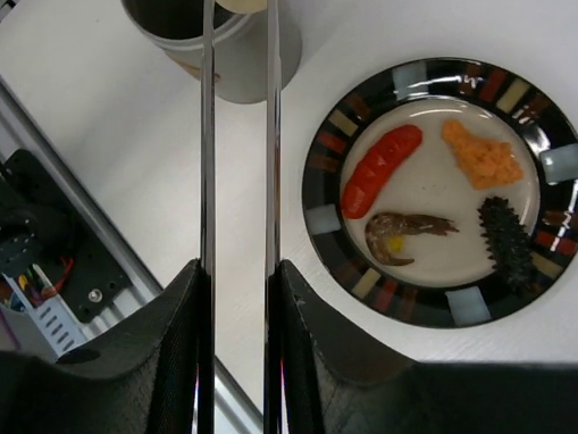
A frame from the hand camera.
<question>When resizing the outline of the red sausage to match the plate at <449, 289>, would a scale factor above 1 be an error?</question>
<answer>no</answer>
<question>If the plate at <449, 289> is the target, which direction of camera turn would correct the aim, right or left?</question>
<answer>right</answer>
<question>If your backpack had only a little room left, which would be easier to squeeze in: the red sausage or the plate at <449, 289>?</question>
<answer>the red sausage</answer>
